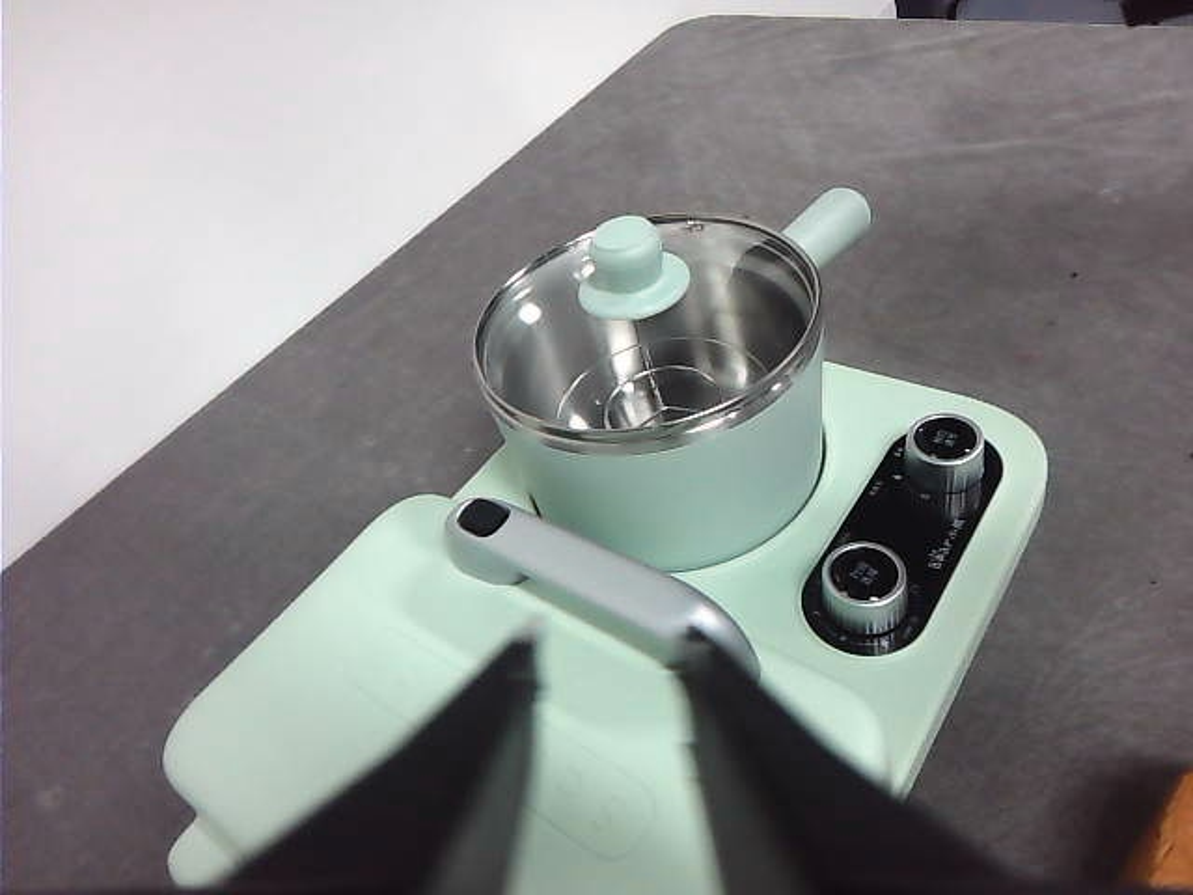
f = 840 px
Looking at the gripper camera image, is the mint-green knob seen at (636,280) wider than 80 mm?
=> no
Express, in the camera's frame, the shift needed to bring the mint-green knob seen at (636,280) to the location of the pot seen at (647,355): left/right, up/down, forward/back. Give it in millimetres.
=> 9 mm to the right; 21 mm down; 91 mm forward
